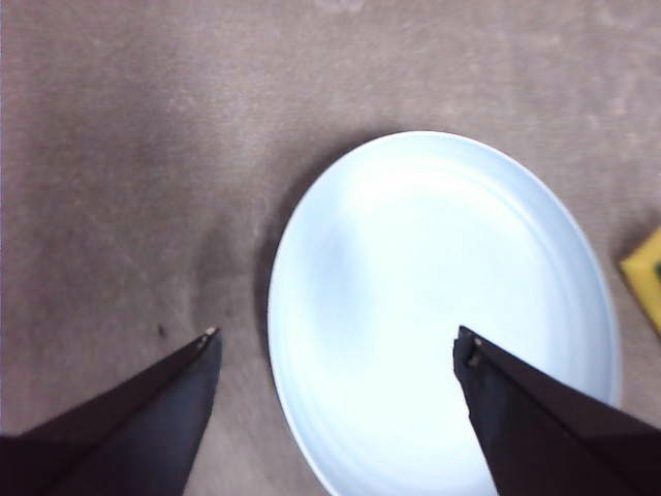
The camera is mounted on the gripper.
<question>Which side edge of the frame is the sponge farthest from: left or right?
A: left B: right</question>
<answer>A</answer>
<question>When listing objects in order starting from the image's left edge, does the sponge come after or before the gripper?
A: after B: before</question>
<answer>A</answer>
